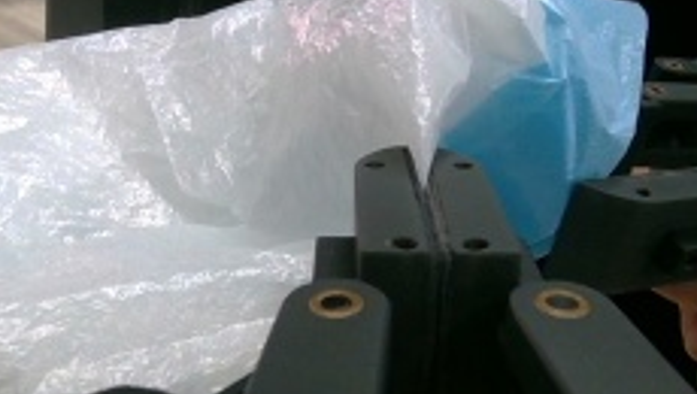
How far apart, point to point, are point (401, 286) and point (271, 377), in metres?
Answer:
Roughly 0.025 m.
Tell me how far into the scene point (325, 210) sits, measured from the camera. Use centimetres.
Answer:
Estimated at 14.4 cm.
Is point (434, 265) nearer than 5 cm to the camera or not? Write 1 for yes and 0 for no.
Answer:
0
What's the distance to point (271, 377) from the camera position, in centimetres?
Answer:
Close to 6.4 cm.
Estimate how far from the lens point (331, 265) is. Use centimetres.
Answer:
Roughly 9.4 cm from the viewpoint.
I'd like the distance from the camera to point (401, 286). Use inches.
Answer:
About 3.3 in from the camera.
